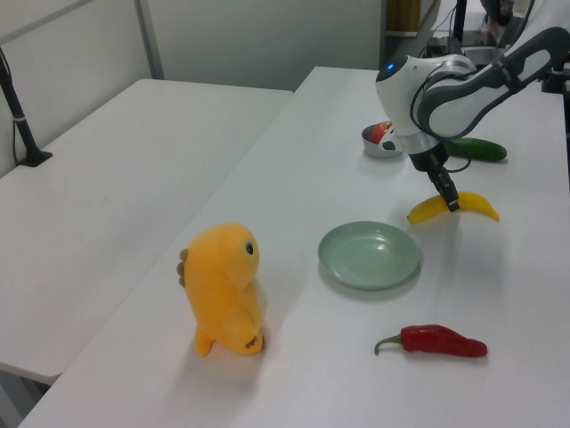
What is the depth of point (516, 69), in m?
0.857
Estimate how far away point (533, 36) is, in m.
0.838
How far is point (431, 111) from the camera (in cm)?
92.3
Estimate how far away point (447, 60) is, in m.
0.987
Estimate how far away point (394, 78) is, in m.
0.989
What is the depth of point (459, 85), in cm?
90.9
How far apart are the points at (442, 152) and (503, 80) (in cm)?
24.2
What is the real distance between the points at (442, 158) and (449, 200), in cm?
9.1
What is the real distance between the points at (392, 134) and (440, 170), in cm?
12.3
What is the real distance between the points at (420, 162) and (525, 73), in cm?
29.1
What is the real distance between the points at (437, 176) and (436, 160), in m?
0.035
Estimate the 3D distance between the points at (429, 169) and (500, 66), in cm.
29.0
